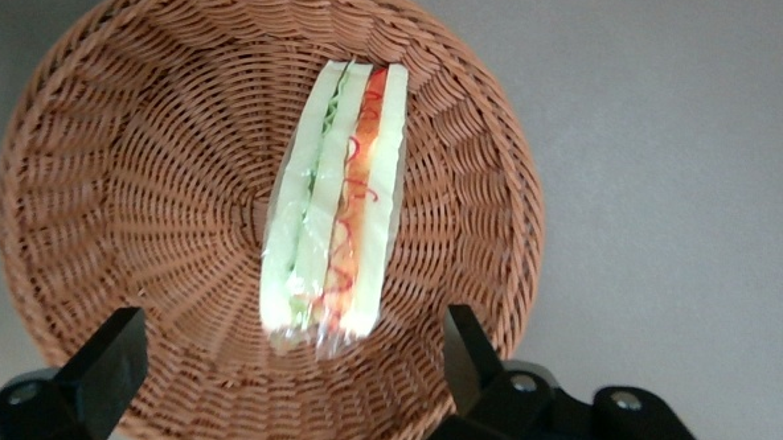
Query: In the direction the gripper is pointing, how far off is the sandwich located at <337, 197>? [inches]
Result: roughly 2.7 inches
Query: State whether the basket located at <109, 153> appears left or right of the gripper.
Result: left
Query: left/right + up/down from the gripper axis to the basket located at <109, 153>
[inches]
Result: 5.5 inches to the left, 0.9 inches up
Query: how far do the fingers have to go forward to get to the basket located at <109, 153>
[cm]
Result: roughly 15.2 centimetres
